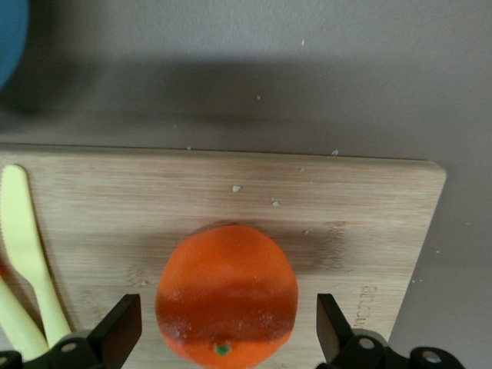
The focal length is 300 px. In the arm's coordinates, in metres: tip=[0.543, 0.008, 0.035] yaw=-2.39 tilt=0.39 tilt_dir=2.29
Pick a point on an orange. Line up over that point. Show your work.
Orange: pixel (226, 301)
Spot straight below the gripper: (229, 300)
Offset right in the picture: about 0.002 m
Offset up in the picture: about 0.026 m
Picture right, in the arm's axes = (cos(yaw), sin(yaw)) = (cos(-2.39), sin(-2.39)) = (-0.731, -0.683)
Picture up, in the arm's axes = (-sin(yaw), cos(yaw)) = (0.683, -0.731)
Move = offset right * picture right + offset up * picture up = 0.002 * (-0.731, -0.683) + 0.026 * (0.683, -0.731) = (0.016, -0.020) m
Goal = tip + move = (0.543, 0.008) + (0.016, -0.020) = (0.559, -0.012) m
Distance to move = sqrt(0.016^2 + (-0.020)^2) = 0.026 m
Lined up to begin with (within 0.02 m)? 0.026 >= 0.02, so no
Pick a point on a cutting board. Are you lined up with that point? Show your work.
Cutting board: pixel (347, 218)
Spot straight below the gripper: (229, 300)
Offset right in the picture: about 0.069 m
Offset up in the picture: about 0.034 m
Picture right, in the arm's axes = (cos(yaw), sin(yaw)) = (cos(-2.39), sin(-2.39)) = (-0.731, -0.683)
Picture up, in the arm's axes = (-sin(yaw), cos(yaw)) = (0.683, -0.731)
Move = offset right * picture right + offset up * picture up = 0.069 * (-0.731, -0.683) + 0.034 * (0.683, -0.731) = (-0.027, -0.072) m
Goal = tip + move = (0.543, 0.008) + (-0.027, -0.072) = (0.516, -0.064) m
Distance to move = sqrt((-0.027)^2 + (-0.072)^2) = 0.077 m
Lined up (within 0.02 m)? 0.077 >= 0.02, so no
